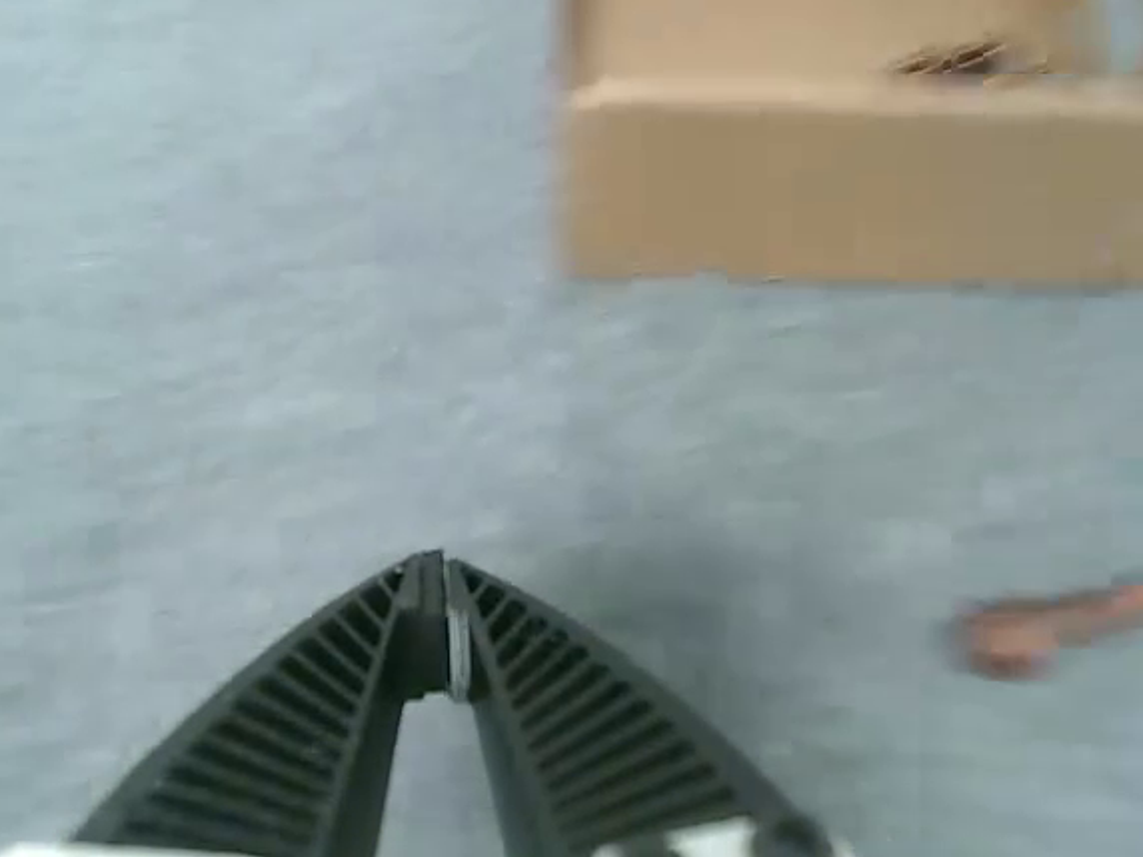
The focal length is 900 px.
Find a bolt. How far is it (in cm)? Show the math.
Location: (1050, 630)
Edges: (1042, 597), (1054, 664)
Apparent span = √((1054 − 1042)² + (664 − 597)²) = 68 px
Real span ≈ 1.5 cm
Distance from the camera = focal length × real span ÷ apparent span = 900 × 1.5 ÷ 68 = 19.9 cm
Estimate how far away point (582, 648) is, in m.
0.103
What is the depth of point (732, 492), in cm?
20.9
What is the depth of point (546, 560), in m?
0.196
